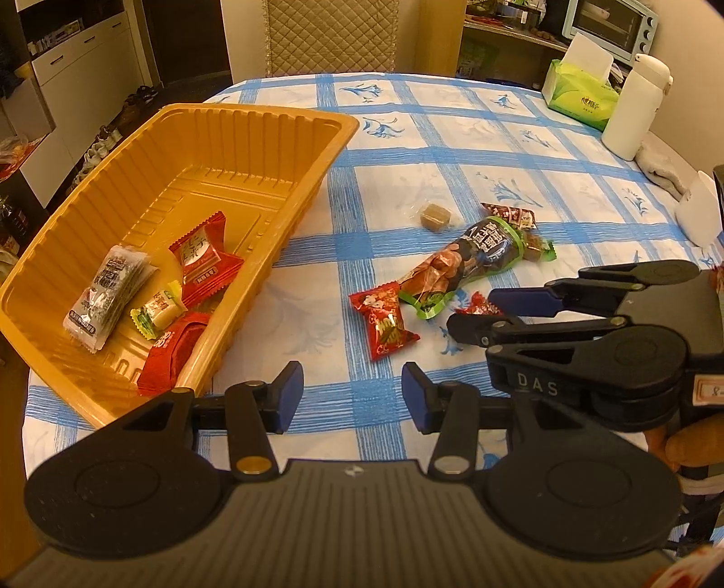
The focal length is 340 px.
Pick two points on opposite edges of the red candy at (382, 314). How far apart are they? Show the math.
Actual size ~ 4.2 cm
Opposite edges: (373, 288), (396, 350)
Size in pixels = sqrt((396 - 373)**2 + (350 - 288)**2) = 66 px
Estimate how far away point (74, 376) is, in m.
0.126
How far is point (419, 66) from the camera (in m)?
1.060
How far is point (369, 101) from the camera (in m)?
0.401
